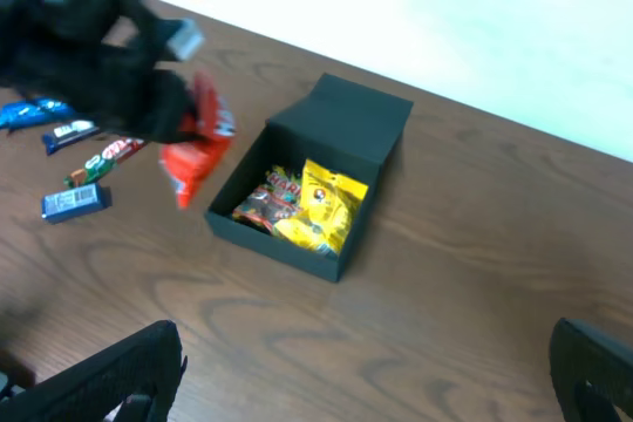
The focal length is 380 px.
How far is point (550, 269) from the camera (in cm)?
61.1
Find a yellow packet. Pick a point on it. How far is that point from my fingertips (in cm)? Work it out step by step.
Where the fingertips would meet: at (358, 348), depth ~ 9.5 cm
Yellow packet: at (318, 229), depth ~ 55.5 cm
Ahead = object depth - fingertip depth = 55.5 - 9.5 = 46.0 cm
Right of the fingertips ~ -6.0 cm
Down from the fingertips ~ -0.6 cm
Straight-line distance = sqrt(ahead**2 + right**2 + down**2) = sqrt(46.0**2 + (-6.0)**2 + (-0.6)**2) = 46.4 cm
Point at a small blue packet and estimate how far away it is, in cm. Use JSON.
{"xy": [80, 201], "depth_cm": 56.4}
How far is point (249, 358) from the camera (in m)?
0.498
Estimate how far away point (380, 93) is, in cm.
78.1
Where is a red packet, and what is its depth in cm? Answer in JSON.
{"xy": [190, 158], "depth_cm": 42.4}
